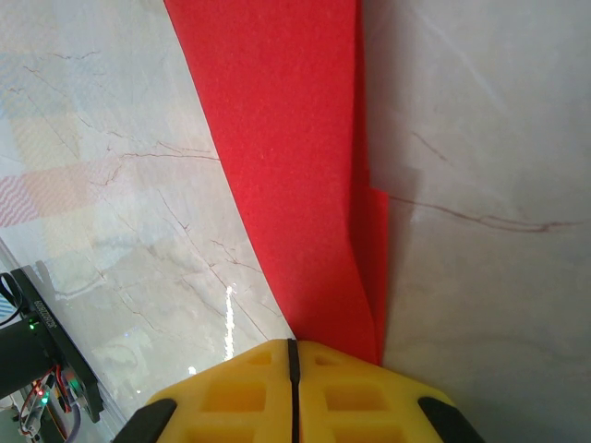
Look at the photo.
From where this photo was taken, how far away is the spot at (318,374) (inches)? 2.8 in
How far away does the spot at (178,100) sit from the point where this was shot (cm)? 9.4 cm
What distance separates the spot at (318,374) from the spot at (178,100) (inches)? 2.9 in
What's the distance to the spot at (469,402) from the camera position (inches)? 2.5 in
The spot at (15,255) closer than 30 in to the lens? yes
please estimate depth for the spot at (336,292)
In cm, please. 7.5 cm
